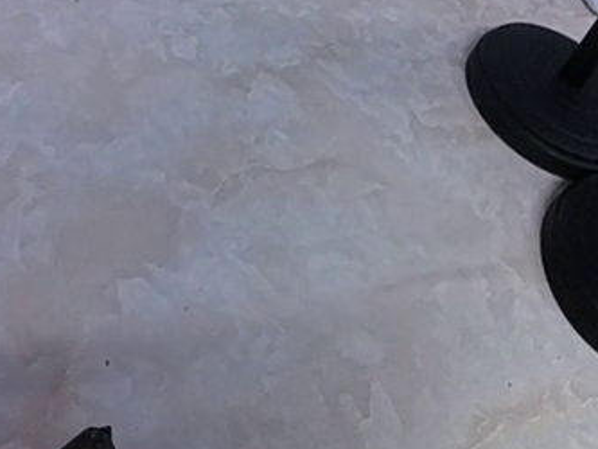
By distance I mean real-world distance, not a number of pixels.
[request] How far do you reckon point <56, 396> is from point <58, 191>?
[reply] ~8 cm
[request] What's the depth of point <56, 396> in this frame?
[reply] ~19 cm
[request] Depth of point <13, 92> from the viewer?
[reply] ~25 cm
